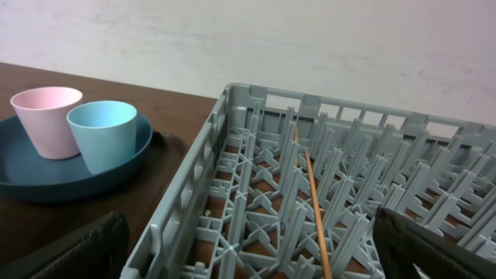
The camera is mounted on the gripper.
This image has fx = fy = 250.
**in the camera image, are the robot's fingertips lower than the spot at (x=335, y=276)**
no

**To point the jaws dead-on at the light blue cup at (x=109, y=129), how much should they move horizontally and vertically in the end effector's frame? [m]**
0.154 m to the left, 0.036 m down

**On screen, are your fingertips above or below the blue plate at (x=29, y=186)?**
below

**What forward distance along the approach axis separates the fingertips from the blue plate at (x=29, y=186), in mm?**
130 mm

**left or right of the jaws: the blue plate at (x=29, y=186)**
left

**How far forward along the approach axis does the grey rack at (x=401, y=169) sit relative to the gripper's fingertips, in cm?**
29.9 cm

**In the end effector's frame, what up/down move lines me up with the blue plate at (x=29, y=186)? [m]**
0.073 m down

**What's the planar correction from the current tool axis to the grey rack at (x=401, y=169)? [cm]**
26.6 cm to the right, 15.5 cm down

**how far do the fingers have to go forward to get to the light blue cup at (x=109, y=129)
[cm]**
18.7 cm

